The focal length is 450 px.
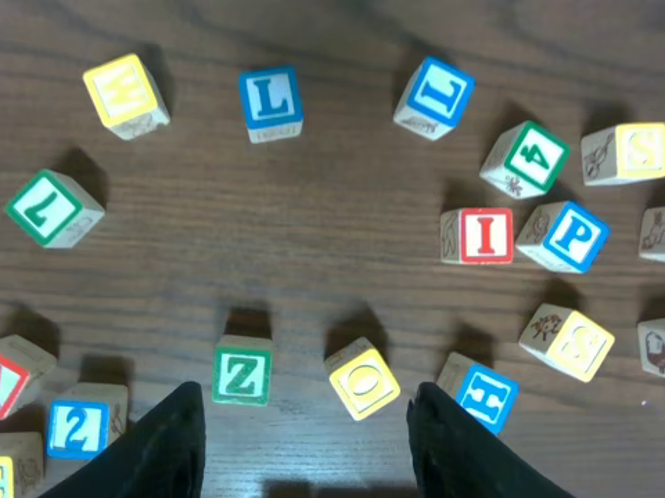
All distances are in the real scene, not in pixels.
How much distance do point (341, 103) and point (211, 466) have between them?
0.749 ft

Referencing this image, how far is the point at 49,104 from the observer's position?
247 mm

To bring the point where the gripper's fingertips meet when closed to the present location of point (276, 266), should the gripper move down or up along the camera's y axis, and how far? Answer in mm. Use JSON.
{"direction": "up", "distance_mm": 24}

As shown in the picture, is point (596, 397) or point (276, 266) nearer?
point (276, 266)

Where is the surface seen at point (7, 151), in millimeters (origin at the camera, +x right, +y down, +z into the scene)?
(-186, -56, 244)

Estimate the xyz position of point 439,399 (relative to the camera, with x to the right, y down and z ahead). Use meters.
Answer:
(0.019, 0.027, 0.083)

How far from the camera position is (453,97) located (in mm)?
246

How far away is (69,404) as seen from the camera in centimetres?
22.0

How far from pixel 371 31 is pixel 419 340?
18.8cm

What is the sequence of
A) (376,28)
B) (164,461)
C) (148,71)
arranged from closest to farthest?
1. (164,461)
2. (148,71)
3. (376,28)

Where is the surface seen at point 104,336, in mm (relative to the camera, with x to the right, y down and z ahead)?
(-132, 51, 251)

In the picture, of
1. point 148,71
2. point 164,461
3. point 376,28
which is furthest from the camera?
point 376,28

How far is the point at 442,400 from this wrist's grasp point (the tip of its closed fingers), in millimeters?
30

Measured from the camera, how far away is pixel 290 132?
0.825 ft

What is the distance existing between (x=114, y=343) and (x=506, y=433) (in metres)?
0.241

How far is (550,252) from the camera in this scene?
0.827ft

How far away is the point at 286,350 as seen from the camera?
0.867 feet

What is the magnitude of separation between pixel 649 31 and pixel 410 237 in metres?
0.200

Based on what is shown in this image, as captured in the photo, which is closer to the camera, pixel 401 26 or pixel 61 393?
pixel 61 393

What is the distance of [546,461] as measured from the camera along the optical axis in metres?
0.284

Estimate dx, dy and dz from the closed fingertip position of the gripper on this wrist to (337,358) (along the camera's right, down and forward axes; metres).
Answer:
(0.009, 0.028, 0.159)

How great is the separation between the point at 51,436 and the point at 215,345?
94 mm

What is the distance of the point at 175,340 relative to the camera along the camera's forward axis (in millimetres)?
256

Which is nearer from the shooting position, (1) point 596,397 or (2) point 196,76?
(2) point 196,76

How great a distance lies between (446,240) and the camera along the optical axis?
0.872 feet

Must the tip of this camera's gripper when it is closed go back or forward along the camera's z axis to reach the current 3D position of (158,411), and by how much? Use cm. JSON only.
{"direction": "back", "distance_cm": 1.7}

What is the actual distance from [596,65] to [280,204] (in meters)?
0.215
